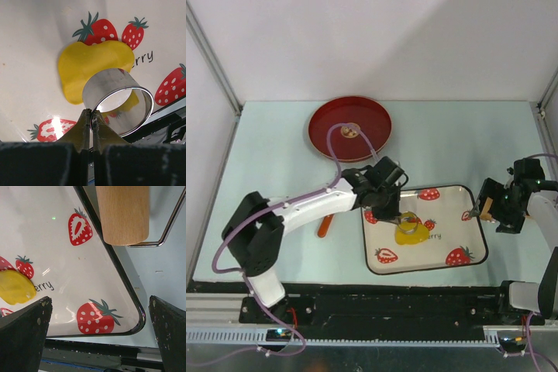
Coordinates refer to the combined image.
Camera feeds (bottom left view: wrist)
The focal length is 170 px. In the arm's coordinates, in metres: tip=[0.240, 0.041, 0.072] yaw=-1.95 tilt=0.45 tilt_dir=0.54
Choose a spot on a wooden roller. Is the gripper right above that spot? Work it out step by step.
Wooden roller: at (124, 212)
Spot straight below the gripper: (116, 269)
Offset right in the image: about 0.012 m
Offset up in the image: about 0.070 m
Image right, in the arm's axes = (cos(yaw), sin(yaw)) = (cos(-1.95), sin(-1.95)) = (-0.370, -0.929)
Image up, in the arm's axes = (-sin(yaw), cos(yaw)) = (0.929, -0.370)
Move = offset right * image right + offset up * image up = 0.012 * (-0.370, -0.929) + 0.070 * (0.929, -0.370) = (0.061, -0.037) m
Target = tip + move = (0.240, 0.041) + (0.061, -0.037) = (0.301, 0.004) m
Length of the move = sqrt(0.061^2 + (-0.037)^2) = 0.071 m
Lined up (within 0.02 m)? 0.071 >= 0.02, so no
